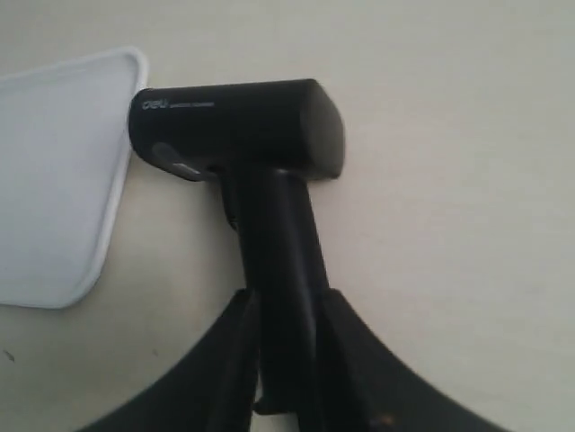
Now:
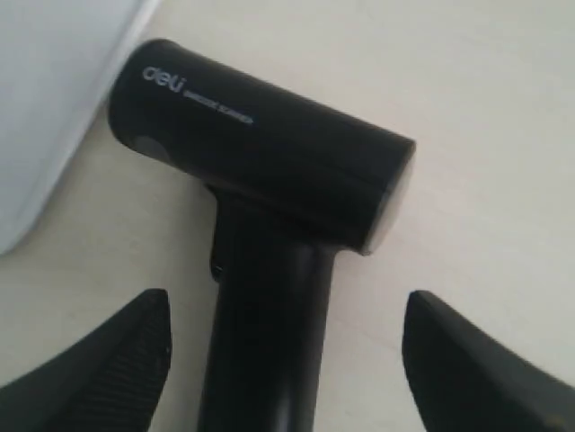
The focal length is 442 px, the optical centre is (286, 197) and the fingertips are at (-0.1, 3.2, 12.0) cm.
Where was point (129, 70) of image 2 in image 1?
[133, 109]
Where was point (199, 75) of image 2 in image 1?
[175, 94]
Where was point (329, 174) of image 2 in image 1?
[267, 113]
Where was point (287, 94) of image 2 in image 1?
[230, 85]
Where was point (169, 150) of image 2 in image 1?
[175, 147]
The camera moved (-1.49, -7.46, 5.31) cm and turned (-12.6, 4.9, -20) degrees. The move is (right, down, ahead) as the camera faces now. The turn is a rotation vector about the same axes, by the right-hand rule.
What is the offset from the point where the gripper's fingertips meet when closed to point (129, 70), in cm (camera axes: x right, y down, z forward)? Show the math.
Match in image 1: (133, 109)
Lens distortion: small
Corrected for the turn = (133, 109) rotated by (12.6, -4.9, 20) degrees = (137, -63)
Parallax in y = -63 - 70 = -133 px
Pixels from centre = -63 - 197 = -260 px
Depth = (focal length * move down - pixels from centre * move ahead) / parallax = (442 * (-7.46) - (-260) * 5.31) / (-133) = (-3297.32 - (-1380.6)) / (-133) = -1916.72 / (-133) = 14.4 cm
Right of the camera = (x - centre x) * depth / focal length = (129 - 286) * 14.4 / 442 = -5.1 cm
Down from the camera = (y - centre y) * depth / focal length = (70 - 197) * 14.4 / 442 = -4.1 cm
Offset = (right, down, depth) - fingertips = (-5.1, -4.1, 14.4) - (-0.1, 3.2, 12.0) = (-5.0, -7.3, 2.4) cm
Is that point where the fingertips would close? no
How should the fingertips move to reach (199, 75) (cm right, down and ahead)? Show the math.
Match in image 1: (175, 94)
Lens distortion: small
Corrected for the turn = (175, 94) rotated by (12.6, -4.9, 20) degrees = (188, -62)
Parallax in y = -62 - 75 = -137 px
Pixels from centre = -62 - 197 = -259 px
Depth = (focal length * move down - pixels from centre * move ahead) / parallax = (442 * (-7.46) - (-259) * 5.31) / (-137) = (-3297.32 - (-1375.29)) / (-137) = -1922.03 / (-137) = 14.0 cm
Right of the camera = (x - centre x) * depth / focal length = (199 - 286) * 14.0 / 442 = -2.8 cm
Down from the camera = (y - centre y) * depth / focal length = (75 - 197) * 14.0 / 442 = -3.9 cm
Offset = (right, down, depth) - fingertips = (-2.8, -3.9, 14.0) - (-0.1, 3.2, 12.0) = (-2.7, -7.1, 2.0) cm
Is that point where the fingertips would close? no
